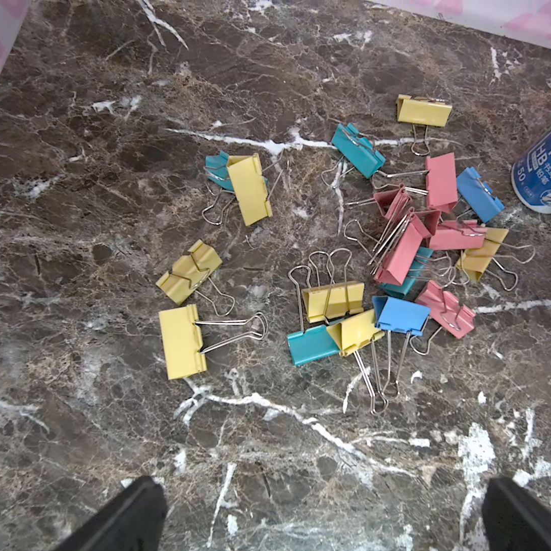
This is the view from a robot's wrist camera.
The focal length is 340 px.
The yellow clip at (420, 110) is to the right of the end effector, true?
yes
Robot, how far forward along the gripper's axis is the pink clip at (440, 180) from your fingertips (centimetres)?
27.9 centimetres in the pointing direction.
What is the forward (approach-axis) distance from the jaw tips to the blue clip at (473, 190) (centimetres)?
Something like 27.8 centimetres.
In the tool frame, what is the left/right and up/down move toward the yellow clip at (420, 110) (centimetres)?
In gripper coordinates, pointing the fingers straight at the yellow clip at (420, 110) calls for a shift of 9.8 centimetres to the right and 9.5 centimetres up.
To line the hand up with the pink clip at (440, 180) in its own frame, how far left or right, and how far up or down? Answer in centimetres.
To center the pink clip at (440, 180) on the tool axis, the gripper moves 11.3 centimetres to the right and 3.9 centimetres up.
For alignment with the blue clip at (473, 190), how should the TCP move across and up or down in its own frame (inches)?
To line the gripper up with the blue clip at (473, 190) in its own frame, it should move 5.8 inches to the right and 1.2 inches up.
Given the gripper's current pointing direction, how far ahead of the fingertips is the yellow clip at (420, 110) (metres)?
Around 0.323 metres to go.
